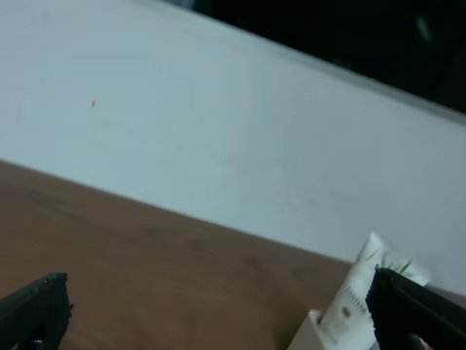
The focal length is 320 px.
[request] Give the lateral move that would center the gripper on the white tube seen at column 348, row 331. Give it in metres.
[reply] Something like 0.137 m right.
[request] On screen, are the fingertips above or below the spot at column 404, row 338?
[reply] The fingertips appear above the spot at column 404, row 338 in the camera image.
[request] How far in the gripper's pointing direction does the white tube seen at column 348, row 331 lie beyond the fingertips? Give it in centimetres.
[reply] Roughly 14.4 cm ahead of the tips.
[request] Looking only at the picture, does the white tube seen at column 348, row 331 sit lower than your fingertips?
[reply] Yes.
